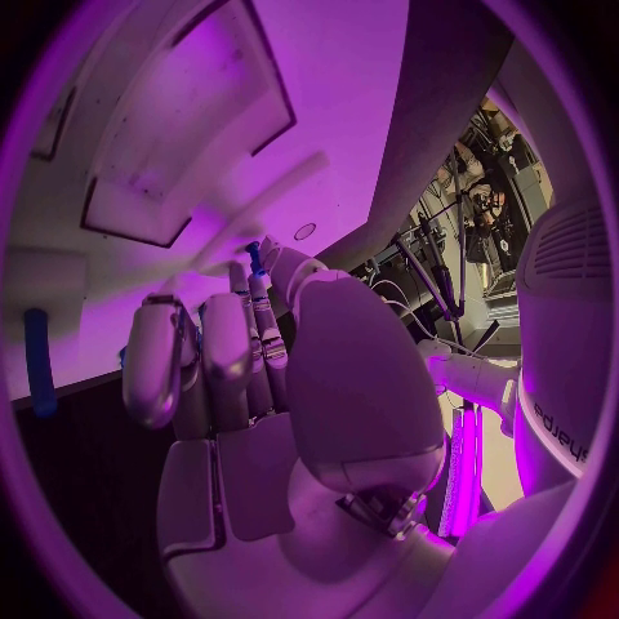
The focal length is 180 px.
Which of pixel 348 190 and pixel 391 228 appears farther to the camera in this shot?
pixel 391 228

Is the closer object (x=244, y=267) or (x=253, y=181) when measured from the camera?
(x=253, y=181)

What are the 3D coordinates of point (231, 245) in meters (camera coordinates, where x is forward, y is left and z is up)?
(0.117, 0.053, 0.037)

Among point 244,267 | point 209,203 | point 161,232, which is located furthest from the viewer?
point 244,267

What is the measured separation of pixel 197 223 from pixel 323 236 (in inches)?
5.80

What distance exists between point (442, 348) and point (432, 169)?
1.228 ft

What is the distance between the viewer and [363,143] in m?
0.09

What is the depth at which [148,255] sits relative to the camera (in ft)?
0.25

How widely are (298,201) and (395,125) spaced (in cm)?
8.6

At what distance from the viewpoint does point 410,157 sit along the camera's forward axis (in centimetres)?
13.4

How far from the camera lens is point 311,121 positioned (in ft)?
0.21

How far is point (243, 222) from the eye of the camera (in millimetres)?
103

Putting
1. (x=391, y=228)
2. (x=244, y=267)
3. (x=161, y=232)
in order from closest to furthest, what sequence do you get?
(x=161, y=232) → (x=244, y=267) → (x=391, y=228)

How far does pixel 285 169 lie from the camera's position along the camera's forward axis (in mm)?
85

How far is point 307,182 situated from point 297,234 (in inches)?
2.16

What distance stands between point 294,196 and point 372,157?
6.9 cm

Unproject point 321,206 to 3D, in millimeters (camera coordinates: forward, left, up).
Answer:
(140, -15, 70)

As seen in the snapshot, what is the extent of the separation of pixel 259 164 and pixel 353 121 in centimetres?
5.6

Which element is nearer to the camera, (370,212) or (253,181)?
(253,181)

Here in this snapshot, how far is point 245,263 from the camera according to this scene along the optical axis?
0.15 m

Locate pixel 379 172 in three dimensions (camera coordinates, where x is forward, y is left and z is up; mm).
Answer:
(136, -70, 103)

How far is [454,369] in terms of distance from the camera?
0.35 metres

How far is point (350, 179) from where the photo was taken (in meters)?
0.12
